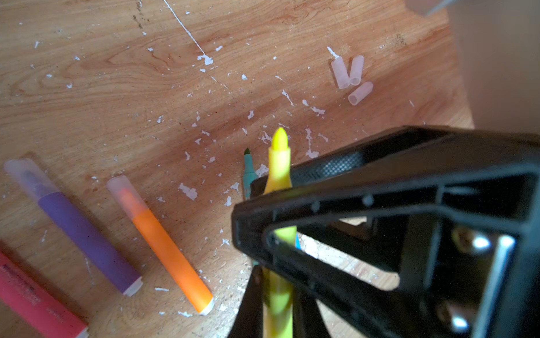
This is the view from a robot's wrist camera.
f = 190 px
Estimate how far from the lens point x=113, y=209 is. 6.8 inches
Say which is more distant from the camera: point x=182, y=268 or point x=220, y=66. Point x=220, y=66
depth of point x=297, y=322 2.5 inches
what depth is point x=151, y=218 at 6.7 inches
